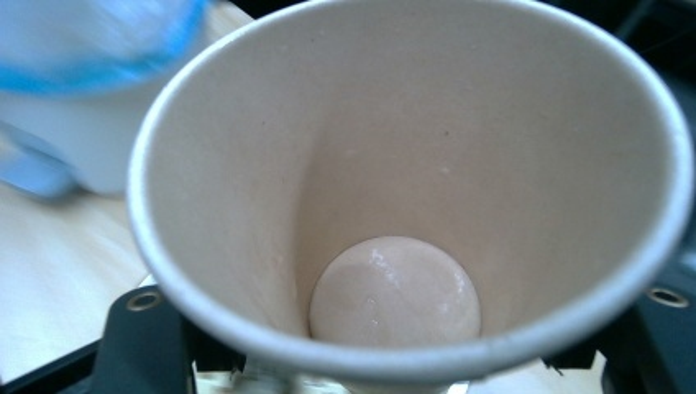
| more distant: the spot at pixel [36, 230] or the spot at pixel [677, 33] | The spot at pixel [677, 33] |
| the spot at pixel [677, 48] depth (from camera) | 1341 mm |
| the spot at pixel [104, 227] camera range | 330 mm |
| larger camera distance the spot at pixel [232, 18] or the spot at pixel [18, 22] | The spot at pixel [232, 18] |
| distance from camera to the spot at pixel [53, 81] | 241 mm |
